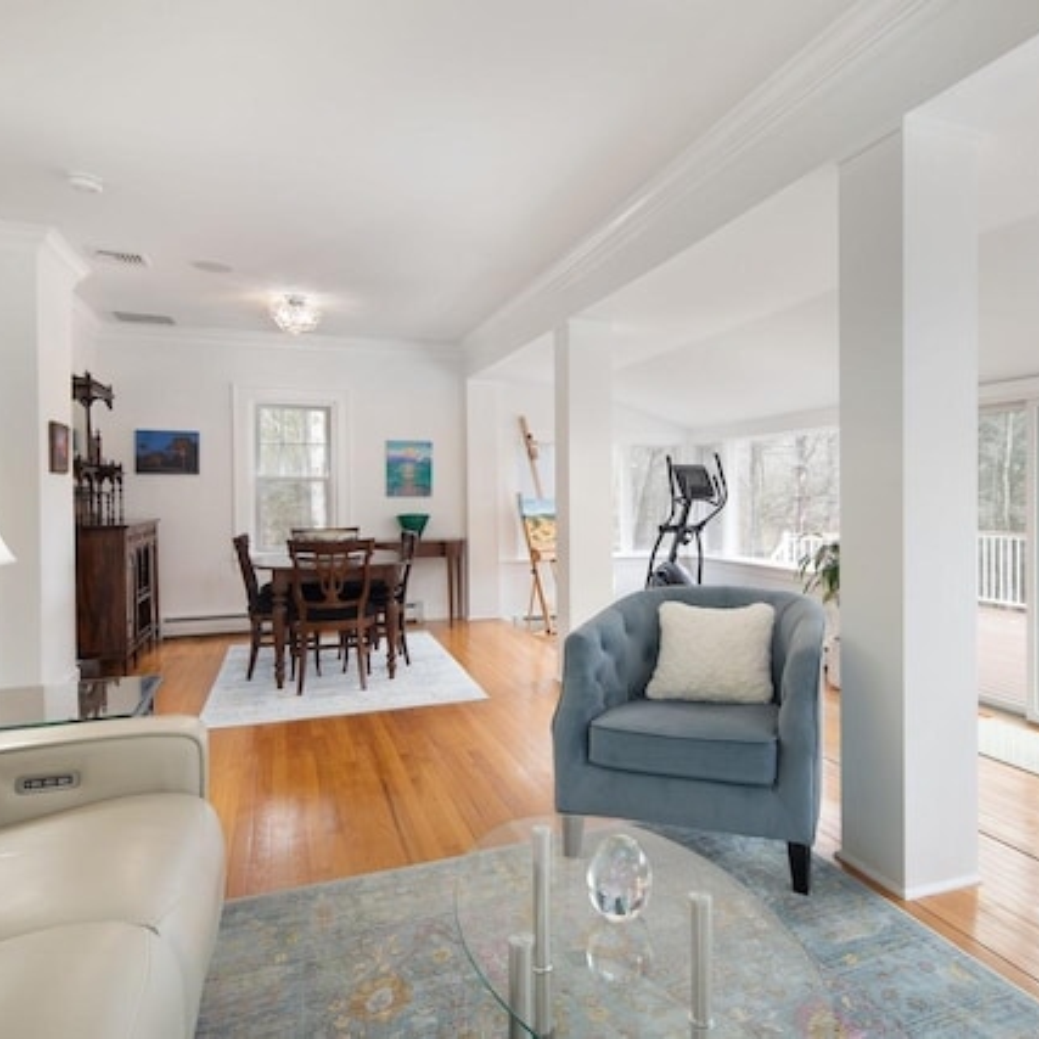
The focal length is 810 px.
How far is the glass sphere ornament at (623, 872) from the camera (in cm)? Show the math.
Endpoints: (617, 832), (617, 923)
True size ≈ 18.2 cm
Size in the image = 923 - 832 = 91 px
Distance = focal length * true size / size in the image = 810 * 18.2 / 91 = 162.0 cm
